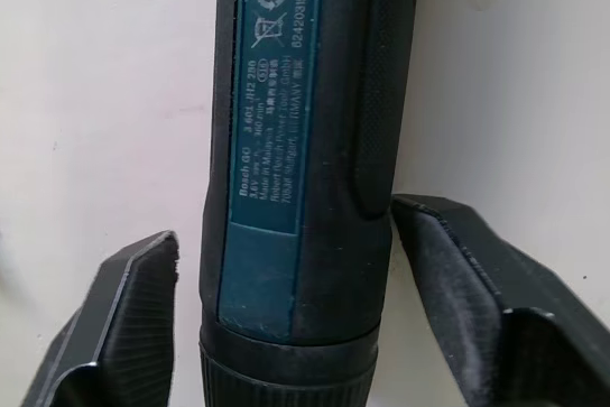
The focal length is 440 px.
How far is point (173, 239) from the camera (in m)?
0.102
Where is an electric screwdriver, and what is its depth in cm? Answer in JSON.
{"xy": [314, 12], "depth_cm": 6.7}
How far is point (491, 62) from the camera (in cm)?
8.2
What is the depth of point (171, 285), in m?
0.098
